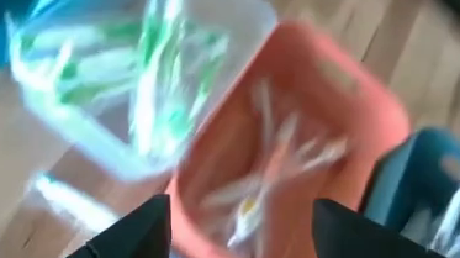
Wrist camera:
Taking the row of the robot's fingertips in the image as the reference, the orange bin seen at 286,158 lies above it.
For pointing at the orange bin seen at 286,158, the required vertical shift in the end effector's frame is down.
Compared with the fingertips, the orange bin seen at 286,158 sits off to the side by 0.06 m to the right.
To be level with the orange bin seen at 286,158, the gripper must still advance 0.21 m.
